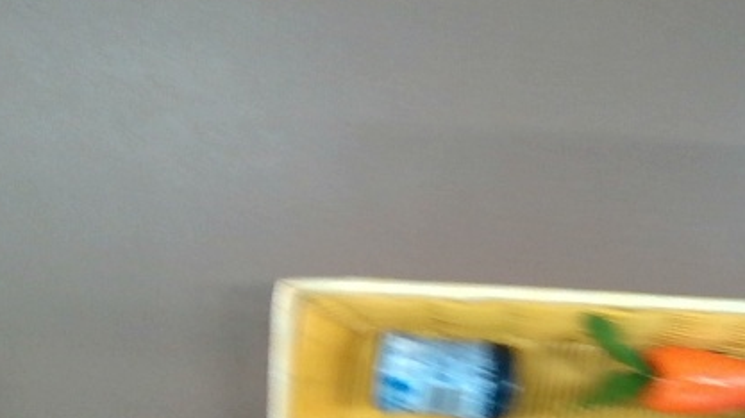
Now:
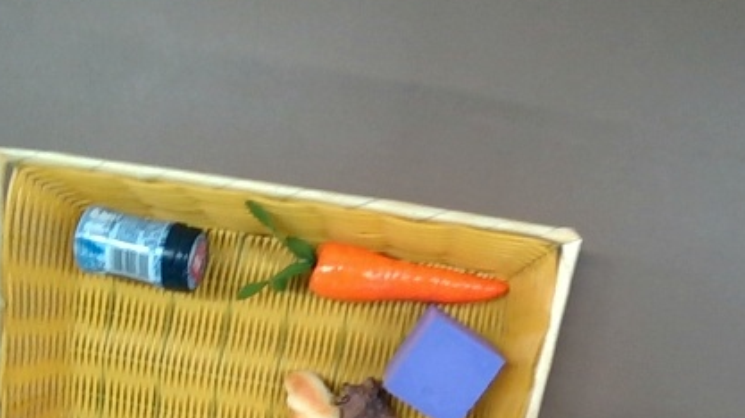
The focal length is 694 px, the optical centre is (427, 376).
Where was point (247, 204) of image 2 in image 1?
[580, 316]
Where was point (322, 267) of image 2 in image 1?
[658, 376]
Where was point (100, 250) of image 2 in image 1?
[407, 388]
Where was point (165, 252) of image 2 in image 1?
[484, 383]
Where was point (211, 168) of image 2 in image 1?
[498, 267]
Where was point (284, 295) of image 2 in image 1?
[591, 408]
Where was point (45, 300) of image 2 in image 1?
out of view
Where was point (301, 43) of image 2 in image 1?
[602, 111]
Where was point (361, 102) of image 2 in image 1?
[676, 174]
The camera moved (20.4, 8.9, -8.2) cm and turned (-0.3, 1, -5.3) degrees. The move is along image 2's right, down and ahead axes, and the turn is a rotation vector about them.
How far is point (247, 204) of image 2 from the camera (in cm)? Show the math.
Match in image 1: (580, 316)
Lens distortion: small
Corrected for the turn = (580, 316) rotated by (0.3, -1, 5.3) degrees = (572, 326)
Parallax in x = 572 - 247 = 325 px
Pixels from centre = 572 - 427 = 145 px
Depth = (focal length * move right - pixels from centre * move ahead) / parallax = (694 * 20.4 - 145 * (-8.2)) / 325 = (14157.6 - (-1189)) / 325 = 15346.6 / 325 = 47.2 cm
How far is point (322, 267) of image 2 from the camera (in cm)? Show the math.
Match in image 1: (658, 376)
Lens distortion: small
Corrected for the turn = (658, 376) rotated by (0.3, -1, 5.3) degrees = (644, 393)
Parallax in x = 644 - 322 = 322 px
Pixels from centre = 644 - 427 = 217 px
Depth = (focal length * move right - pixels from centre * move ahead) / parallax = (694 * 20.4 - 217 * (-8.2)) / 322 = (14157.6 - (-1779.4)) / 322 = 15937 / 322 = 49.5 cm
